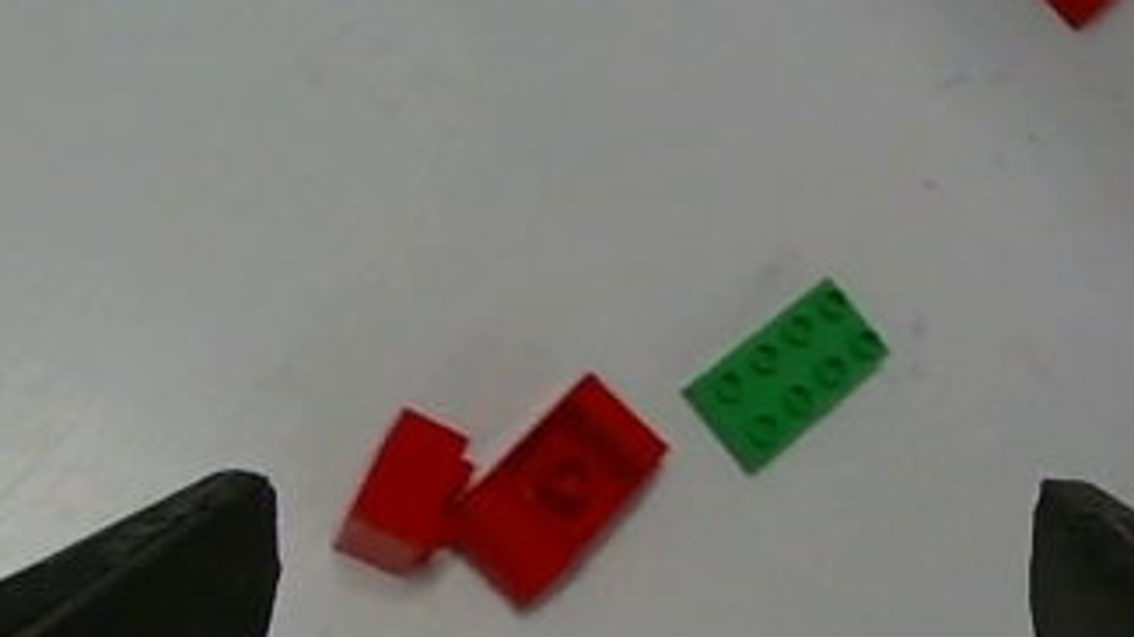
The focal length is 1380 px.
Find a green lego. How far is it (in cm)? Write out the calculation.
Position in the image: (817, 351)
Endpoints: (757, 337), (821, 415)
Apparent span = sqrt((821 - 757)**2 + (415 - 337)**2) = 101 px
Physical span ~ 3.1 cm
Distance from the camera = focal length * physical span / apparent span = 1380 * 3.1 / 101 = 42.4 cm
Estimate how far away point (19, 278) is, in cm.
34.7
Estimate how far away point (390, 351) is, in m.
0.379
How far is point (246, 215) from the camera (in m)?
0.377
